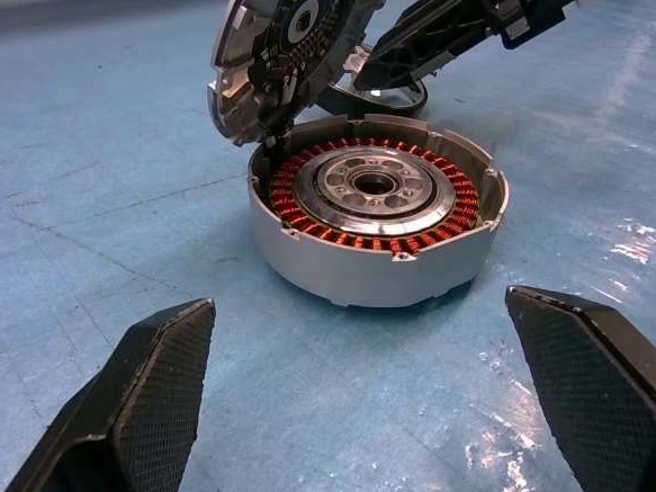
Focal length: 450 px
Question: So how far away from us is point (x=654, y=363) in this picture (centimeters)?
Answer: ~7cm

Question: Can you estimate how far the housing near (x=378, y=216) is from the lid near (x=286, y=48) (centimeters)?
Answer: ~6cm

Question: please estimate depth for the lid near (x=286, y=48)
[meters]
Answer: ~0.15m

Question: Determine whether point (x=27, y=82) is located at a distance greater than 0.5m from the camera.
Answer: no

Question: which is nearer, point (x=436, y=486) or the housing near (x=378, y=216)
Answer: point (x=436, y=486)

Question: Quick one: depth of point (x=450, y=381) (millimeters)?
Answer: ~132mm

